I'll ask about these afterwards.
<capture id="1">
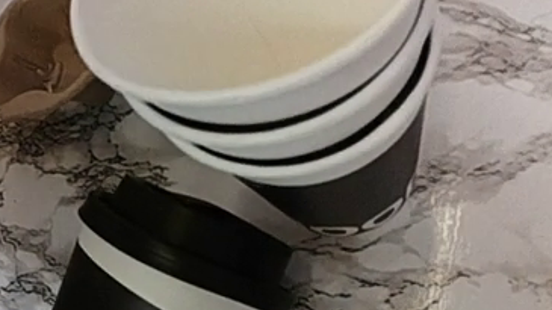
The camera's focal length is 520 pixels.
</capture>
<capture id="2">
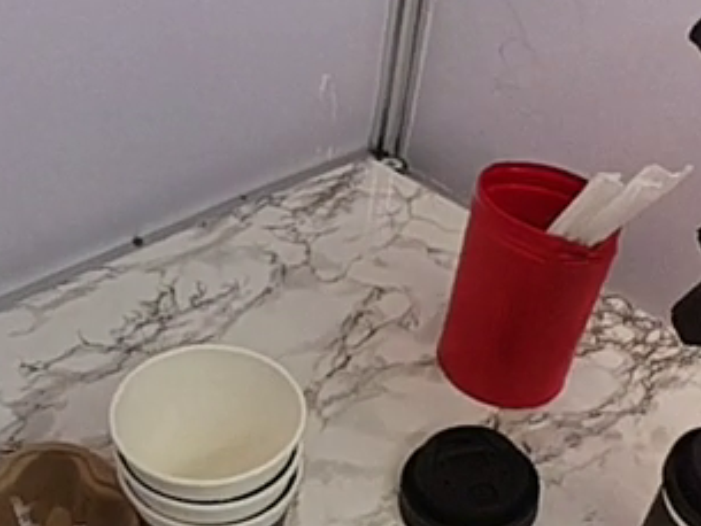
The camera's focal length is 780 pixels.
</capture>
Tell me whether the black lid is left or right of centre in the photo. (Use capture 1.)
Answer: left
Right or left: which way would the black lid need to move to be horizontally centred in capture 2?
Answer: left
